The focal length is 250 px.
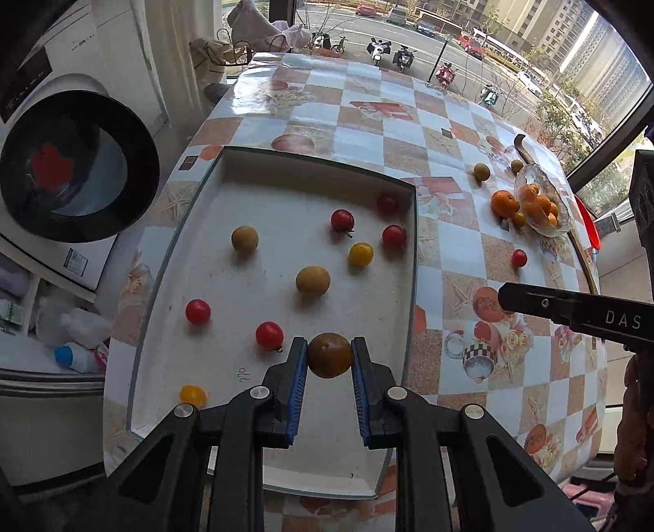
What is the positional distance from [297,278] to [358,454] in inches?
6.33

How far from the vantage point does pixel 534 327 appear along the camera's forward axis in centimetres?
24.4

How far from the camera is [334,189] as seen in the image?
0.258 meters

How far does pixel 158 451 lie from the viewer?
4.6cm

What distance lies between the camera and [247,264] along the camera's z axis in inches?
8.64

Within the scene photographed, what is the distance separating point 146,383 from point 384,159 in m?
0.356

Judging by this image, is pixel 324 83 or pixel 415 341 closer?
pixel 415 341

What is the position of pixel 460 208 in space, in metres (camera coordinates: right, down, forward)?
(0.167, -0.092, 0.284)

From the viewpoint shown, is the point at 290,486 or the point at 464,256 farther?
the point at 464,256

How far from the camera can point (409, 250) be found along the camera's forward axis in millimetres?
226

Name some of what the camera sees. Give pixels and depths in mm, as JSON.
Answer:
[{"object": "brown round fruit", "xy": [329, 354], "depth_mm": 109}, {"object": "white tray", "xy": [282, 172], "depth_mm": 250}]

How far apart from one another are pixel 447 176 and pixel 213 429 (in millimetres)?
363

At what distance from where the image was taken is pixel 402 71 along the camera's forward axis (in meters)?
2.353

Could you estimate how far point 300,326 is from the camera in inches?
8.18

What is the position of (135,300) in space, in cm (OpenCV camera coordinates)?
(-19.3, 2.1, 19.6)

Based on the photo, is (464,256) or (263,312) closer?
(263,312)

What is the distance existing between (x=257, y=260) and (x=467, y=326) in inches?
8.67

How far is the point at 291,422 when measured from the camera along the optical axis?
0.069m
